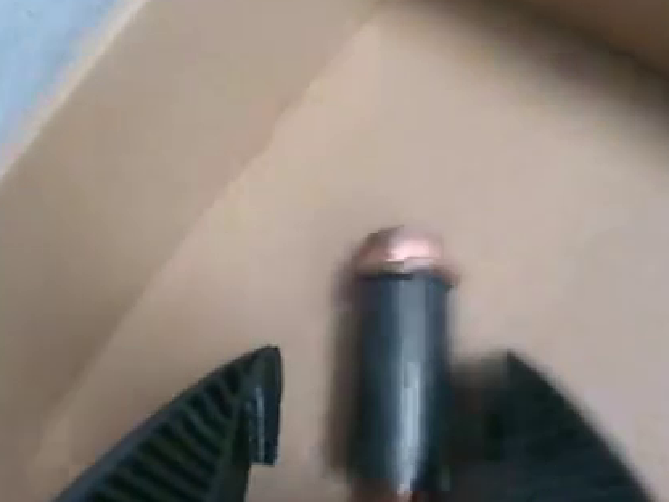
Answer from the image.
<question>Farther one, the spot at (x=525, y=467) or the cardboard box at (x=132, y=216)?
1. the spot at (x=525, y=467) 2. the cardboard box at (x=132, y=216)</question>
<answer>2.</answer>
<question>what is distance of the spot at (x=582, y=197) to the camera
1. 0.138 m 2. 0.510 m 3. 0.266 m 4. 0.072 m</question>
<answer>1.</answer>
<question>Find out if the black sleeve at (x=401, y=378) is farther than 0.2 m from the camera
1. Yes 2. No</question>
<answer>2.</answer>
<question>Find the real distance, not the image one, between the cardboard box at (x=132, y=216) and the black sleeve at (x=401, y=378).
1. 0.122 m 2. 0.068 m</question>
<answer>2.</answer>
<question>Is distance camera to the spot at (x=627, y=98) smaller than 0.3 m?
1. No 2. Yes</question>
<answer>2.</answer>
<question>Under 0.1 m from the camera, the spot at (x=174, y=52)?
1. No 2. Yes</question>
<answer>1.</answer>
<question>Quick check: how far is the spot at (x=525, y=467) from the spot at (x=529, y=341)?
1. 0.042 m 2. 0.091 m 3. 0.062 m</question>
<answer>1.</answer>
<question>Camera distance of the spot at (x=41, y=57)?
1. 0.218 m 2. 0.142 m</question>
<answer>1.</answer>
